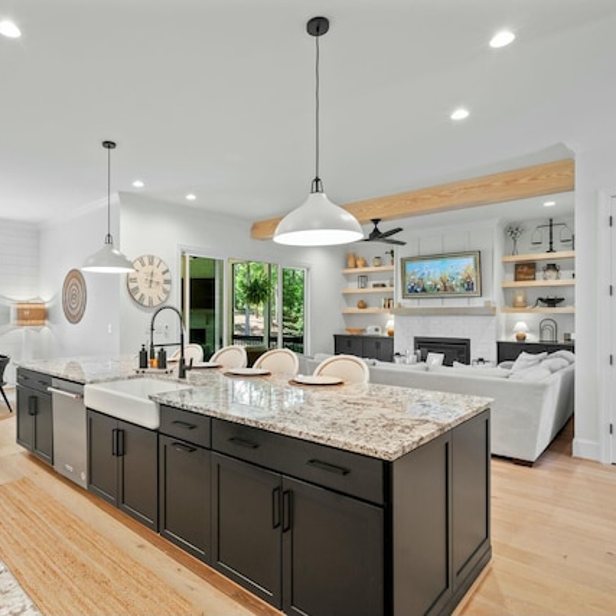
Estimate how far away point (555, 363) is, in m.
4.44
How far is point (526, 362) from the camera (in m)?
4.85
